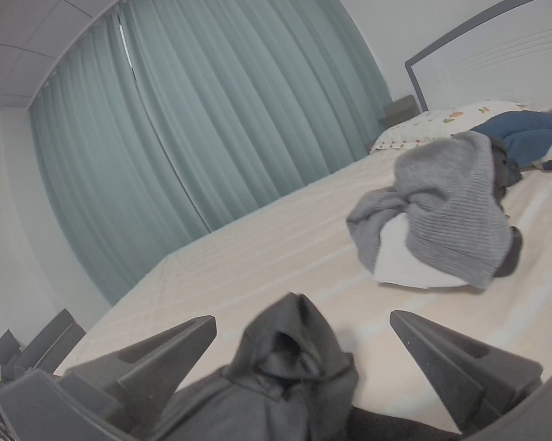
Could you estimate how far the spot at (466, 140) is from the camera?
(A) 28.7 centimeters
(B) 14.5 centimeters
B
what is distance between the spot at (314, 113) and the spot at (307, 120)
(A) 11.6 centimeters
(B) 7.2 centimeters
B
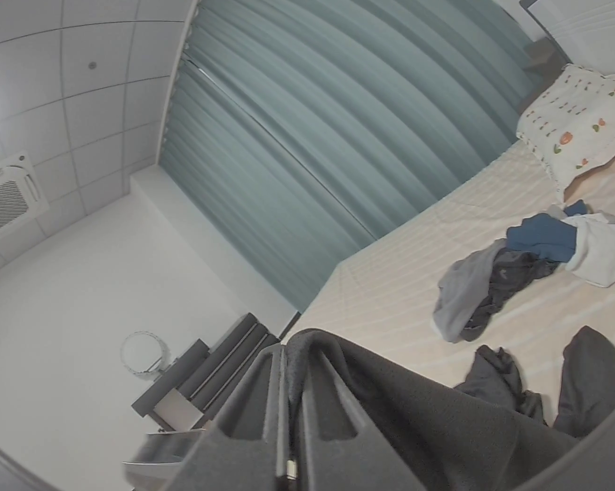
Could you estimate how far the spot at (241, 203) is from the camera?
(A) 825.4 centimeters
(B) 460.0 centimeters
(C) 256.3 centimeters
C
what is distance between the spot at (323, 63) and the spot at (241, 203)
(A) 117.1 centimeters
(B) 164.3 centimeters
B
